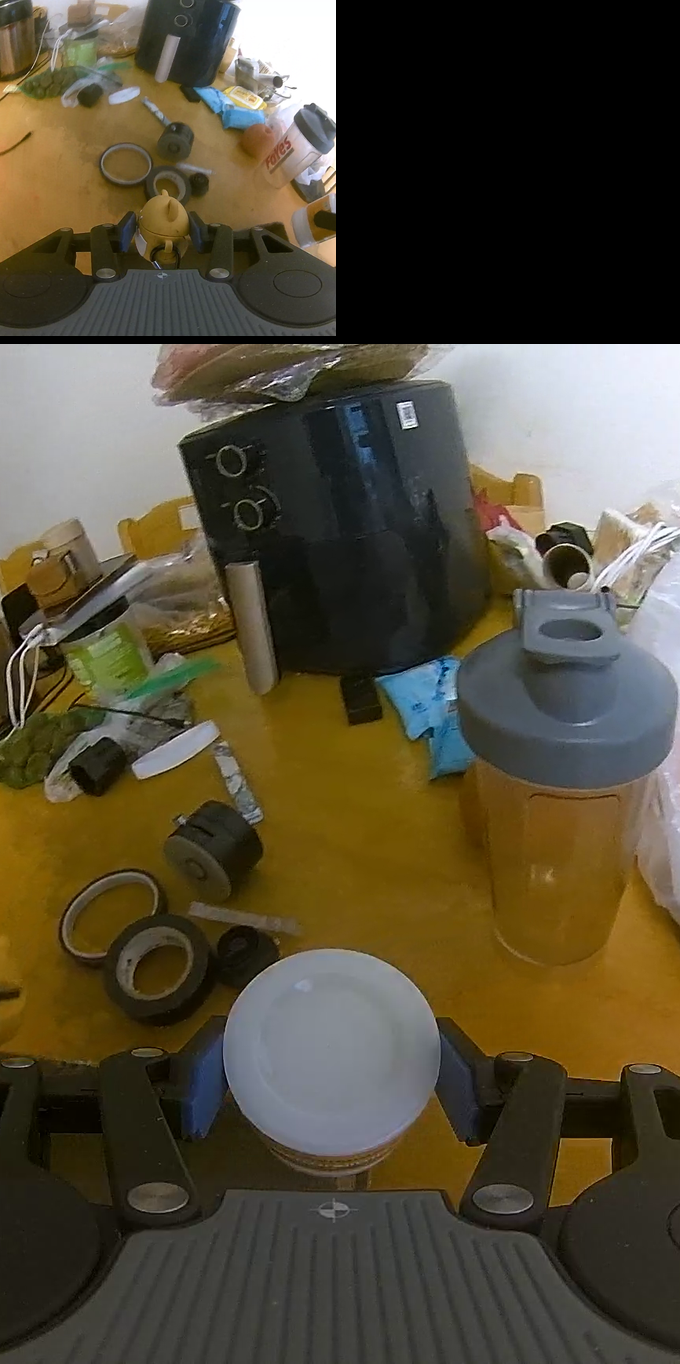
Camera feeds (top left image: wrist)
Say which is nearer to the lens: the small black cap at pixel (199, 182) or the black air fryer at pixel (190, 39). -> the small black cap
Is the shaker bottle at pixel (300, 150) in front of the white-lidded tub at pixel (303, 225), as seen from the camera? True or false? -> false
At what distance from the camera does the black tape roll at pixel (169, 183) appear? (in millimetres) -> 318 millimetres
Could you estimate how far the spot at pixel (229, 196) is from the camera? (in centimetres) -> 33.6 centimetres
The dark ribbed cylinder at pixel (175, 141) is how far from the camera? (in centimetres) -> 31.3 centimetres
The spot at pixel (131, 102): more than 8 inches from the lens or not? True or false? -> true
